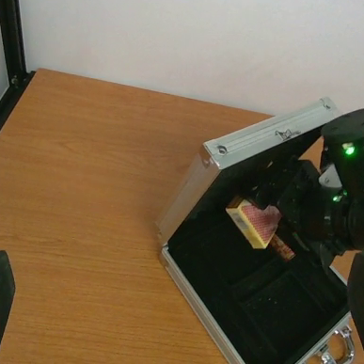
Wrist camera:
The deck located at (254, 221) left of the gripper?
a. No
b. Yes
a
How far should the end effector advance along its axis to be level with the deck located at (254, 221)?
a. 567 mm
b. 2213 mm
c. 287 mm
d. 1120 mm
c
